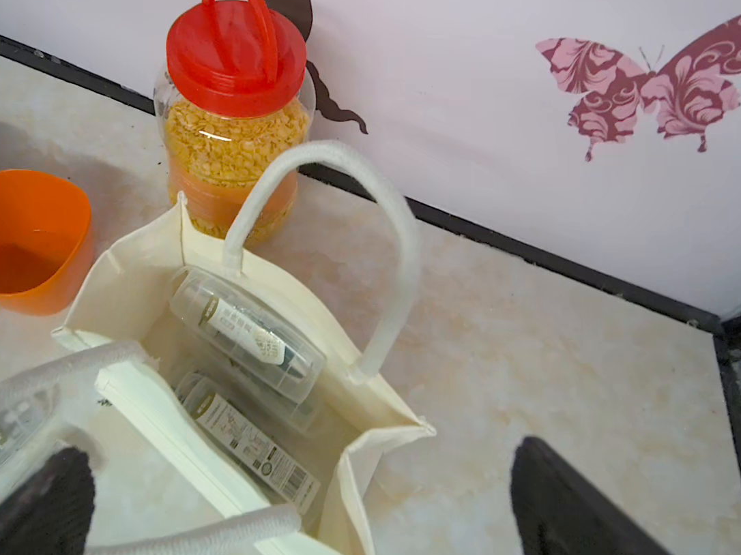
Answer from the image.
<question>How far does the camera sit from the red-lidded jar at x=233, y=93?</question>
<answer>approx. 33 cm</answer>
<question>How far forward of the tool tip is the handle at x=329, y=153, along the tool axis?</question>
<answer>approx. 15 cm</answer>
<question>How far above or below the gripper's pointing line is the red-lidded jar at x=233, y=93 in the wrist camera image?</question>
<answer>up: 1 cm</answer>
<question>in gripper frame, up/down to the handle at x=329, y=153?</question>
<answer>up: 1 cm</answer>
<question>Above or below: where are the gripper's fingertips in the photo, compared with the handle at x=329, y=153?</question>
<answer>below</answer>
